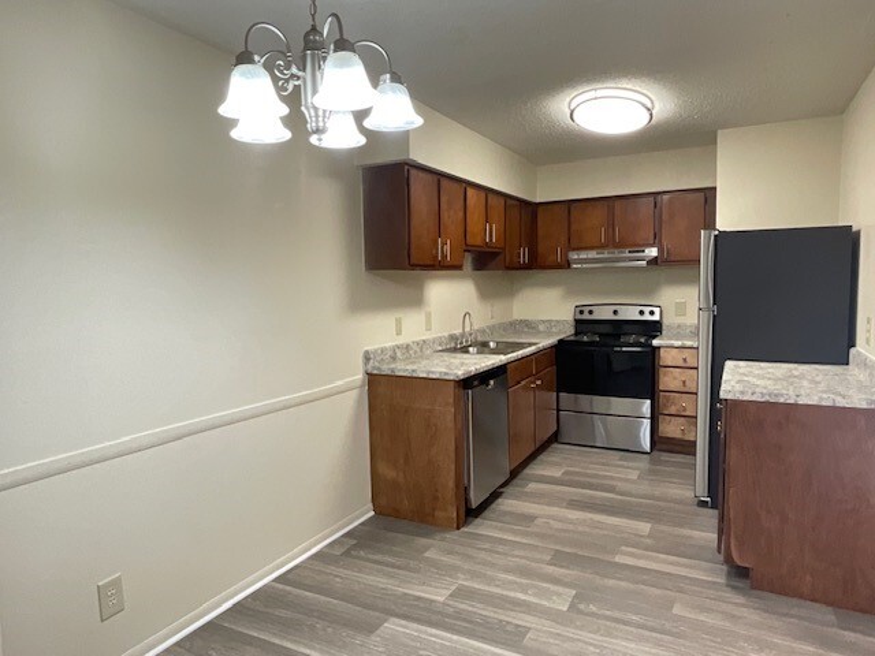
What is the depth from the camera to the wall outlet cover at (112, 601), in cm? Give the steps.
Edge pixels: (108, 578), (113, 617)
Physical size across the view ≈ 13.9 cm
Apparent size = √((113 - 108)² + (617 - 578)²) = 39 px
Focal length ≈ 570 px
Depth = focal length · physical size / apparent size = 570 · 13.9 / 39 = 203.2 cm
